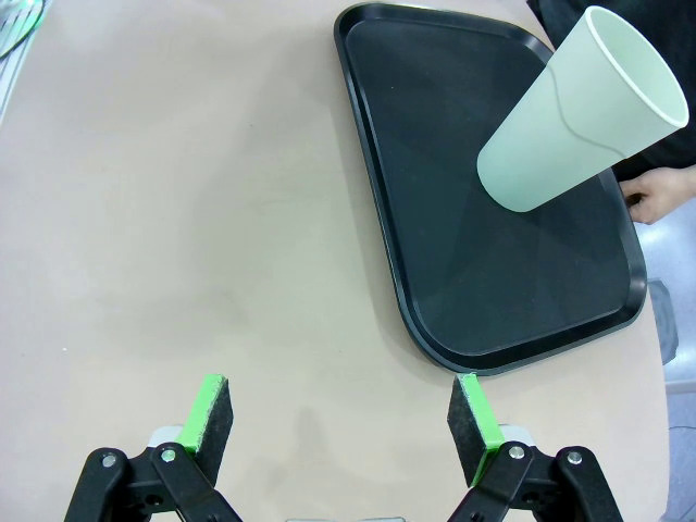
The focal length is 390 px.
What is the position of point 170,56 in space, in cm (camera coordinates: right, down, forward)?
(-15.7, -18.8, 28.3)

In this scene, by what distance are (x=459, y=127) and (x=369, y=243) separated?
136mm

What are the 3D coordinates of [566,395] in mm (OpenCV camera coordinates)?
(172, 99, 270)

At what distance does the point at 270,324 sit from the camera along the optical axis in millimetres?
246

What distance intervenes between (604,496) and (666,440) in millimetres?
362

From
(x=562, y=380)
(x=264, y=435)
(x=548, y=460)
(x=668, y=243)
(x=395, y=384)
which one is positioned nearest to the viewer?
(x=548, y=460)

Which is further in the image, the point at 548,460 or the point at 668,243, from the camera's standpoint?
the point at 668,243

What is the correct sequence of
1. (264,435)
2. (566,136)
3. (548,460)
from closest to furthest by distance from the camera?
1. (548,460)
2. (566,136)
3. (264,435)

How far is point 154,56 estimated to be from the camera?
281 mm

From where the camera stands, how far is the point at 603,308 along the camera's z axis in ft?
0.971

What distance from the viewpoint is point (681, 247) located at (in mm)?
1578

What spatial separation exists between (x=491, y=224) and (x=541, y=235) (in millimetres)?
50

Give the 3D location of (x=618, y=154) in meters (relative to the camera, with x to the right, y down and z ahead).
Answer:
(0.163, -0.070, 0.193)

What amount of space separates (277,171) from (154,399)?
17.7 centimetres

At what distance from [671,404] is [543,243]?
173.1 centimetres

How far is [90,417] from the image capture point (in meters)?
0.205

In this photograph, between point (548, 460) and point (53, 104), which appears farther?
point (53, 104)

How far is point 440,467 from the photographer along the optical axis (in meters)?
0.241

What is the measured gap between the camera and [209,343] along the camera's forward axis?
23.5cm

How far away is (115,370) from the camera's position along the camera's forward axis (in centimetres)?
21.7

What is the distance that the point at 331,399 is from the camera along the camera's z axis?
0.241 m

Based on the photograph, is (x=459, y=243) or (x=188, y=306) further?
(x=459, y=243)

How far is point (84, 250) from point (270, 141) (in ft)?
0.518
